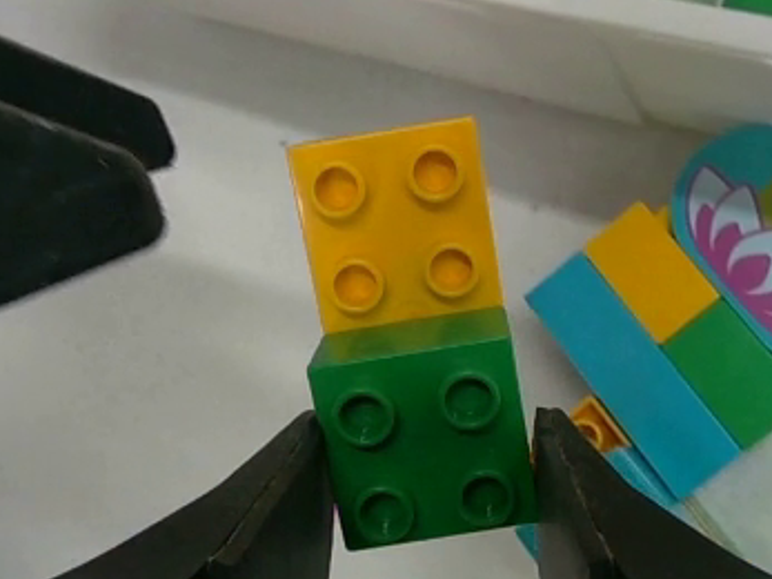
> To grasp the yellow lego at (397,221), what opening width is needed?
1.2 inches.
